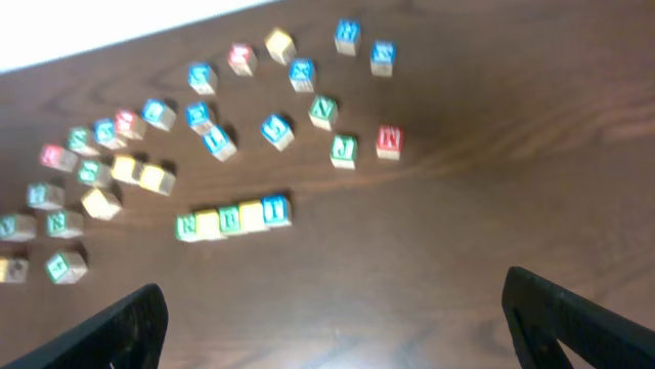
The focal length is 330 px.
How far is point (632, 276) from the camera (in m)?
0.363
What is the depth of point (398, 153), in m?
0.421
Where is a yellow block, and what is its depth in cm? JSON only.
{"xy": [251, 209], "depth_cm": 42.8}
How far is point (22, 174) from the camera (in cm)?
54.3
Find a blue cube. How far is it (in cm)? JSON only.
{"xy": [276, 129], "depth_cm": 45.2}
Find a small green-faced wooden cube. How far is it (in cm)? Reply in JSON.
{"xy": [344, 144], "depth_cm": 43.1}
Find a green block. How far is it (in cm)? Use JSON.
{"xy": [228, 213], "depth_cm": 43.1}
